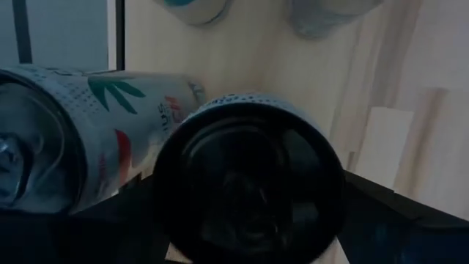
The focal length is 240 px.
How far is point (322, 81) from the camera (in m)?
0.205
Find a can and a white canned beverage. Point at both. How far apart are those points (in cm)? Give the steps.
Can: at (248, 167), depth: about 7.5 cm
White canned beverage: at (89, 125), depth: about 7.2 cm
Difference in the image plane: about 5.1 cm
Depth difference = 7.5 - 7.2 = 0.3 cm
Straight-line distance = sqrt(difference in the image plane^2 + depth difference^2) = sqrt(5.1^2 + 0.3^2) = 5.1 cm
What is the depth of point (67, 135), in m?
0.070
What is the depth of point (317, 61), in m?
0.202
